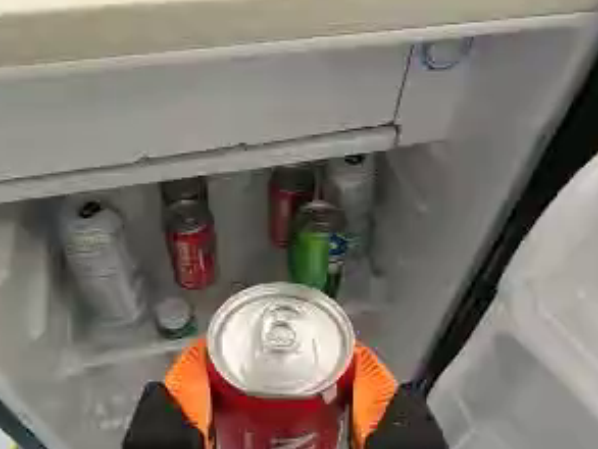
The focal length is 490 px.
Operator: I want to know how far the large pale can at (103, 262) is from the camera. Use millimeters.
Robot: 477 mm.
Operator: Tell me the distance between the camera and the red can at (284, 439). Use millimeters.
Robot: 172 mm.
Operator: How far does the camera sit from the green can at (317, 245) in millimeters?
Robot: 531 mm.
Operator: Which one's further back, the open fridge at (123, 3) or the spot at pixel (390, 107)?
Robot: The spot at pixel (390, 107).
Operator: I'm wondering how far the large pale can at (103, 262) is from the open fridge at (123, 3). Use millimeters.
Robot: 318 mm.
Operator: Which of these two is further from the camera: the spot at pixel (98, 282), the spot at pixel (58, 37)?
Robot: The spot at pixel (98, 282).
Operator: Out of the spot at pixel (556, 382) and the spot at pixel (252, 431), which one is the farther away?
Robot: The spot at pixel (556, 382).
